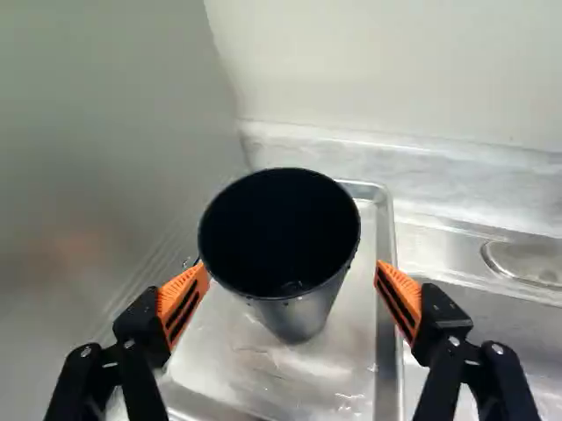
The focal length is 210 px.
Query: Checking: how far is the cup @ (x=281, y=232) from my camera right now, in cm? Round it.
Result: 18 centimetres
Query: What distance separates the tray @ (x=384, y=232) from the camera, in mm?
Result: 286 millimetres
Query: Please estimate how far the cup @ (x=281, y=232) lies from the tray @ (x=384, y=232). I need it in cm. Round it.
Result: 17 centimetres
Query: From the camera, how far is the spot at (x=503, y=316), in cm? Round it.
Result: 26 centimetres
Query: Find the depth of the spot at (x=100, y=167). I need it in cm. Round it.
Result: 14 centimetres
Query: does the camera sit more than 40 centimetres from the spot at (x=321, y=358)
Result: No
